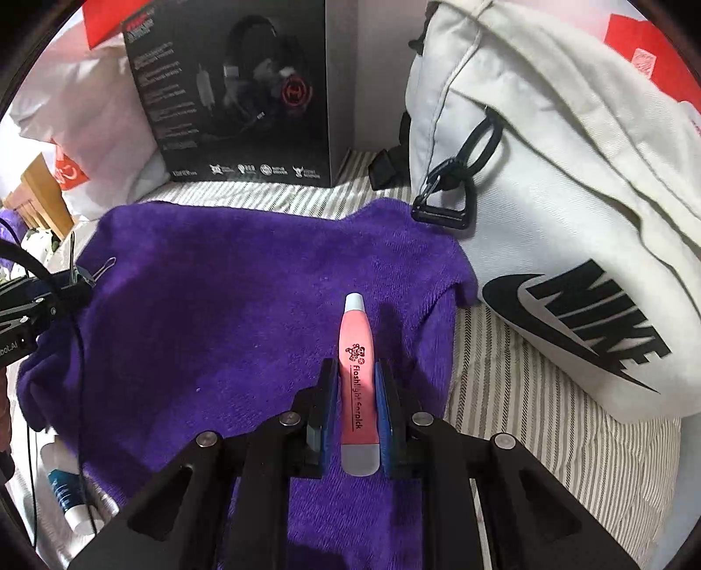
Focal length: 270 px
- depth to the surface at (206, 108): 172 millimeters
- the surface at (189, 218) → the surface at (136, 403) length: 145 millimeters
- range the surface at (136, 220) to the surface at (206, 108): 122 millimeters
